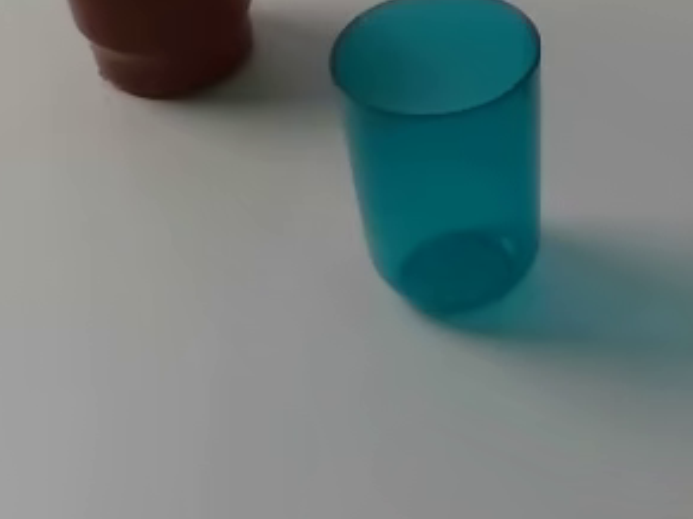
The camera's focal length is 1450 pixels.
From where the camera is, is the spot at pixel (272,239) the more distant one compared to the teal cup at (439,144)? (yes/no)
yes
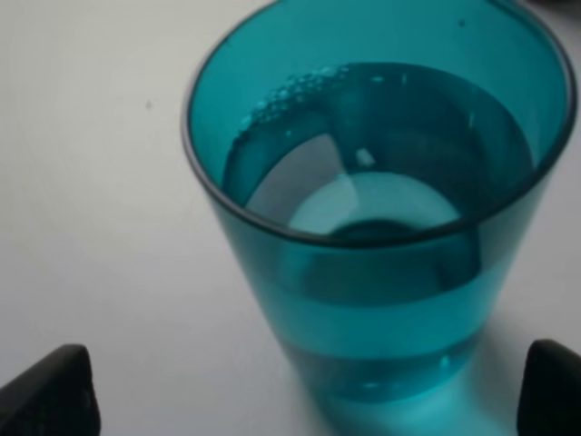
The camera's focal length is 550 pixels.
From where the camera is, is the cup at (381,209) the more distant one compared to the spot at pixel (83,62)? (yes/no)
no
